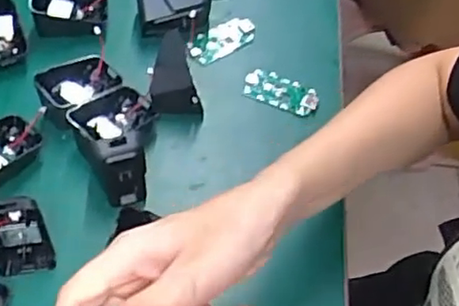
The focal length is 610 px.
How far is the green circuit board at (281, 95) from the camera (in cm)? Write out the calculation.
Opposite edges: (244, 78), (318, 106)
Physical size ≈ 6.9 cm
Size in the image = √((318 − 244)² + (106 − 78)²) = 79 px
Depth = focal length × physical size / size in the image = 610 × 6.9 / 79 = 53.3 cm
